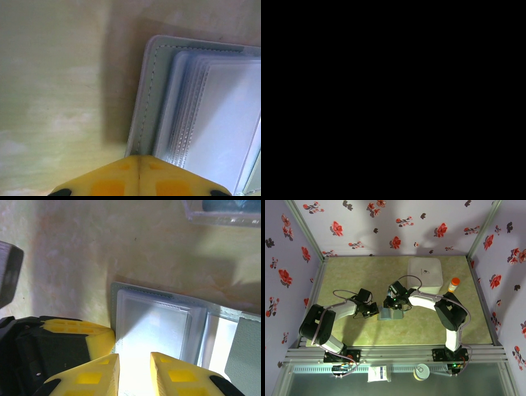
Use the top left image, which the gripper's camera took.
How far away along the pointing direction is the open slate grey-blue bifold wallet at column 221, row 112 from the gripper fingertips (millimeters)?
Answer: 12 millimeters.
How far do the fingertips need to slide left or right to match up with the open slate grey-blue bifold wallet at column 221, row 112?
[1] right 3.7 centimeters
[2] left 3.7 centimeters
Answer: [1]
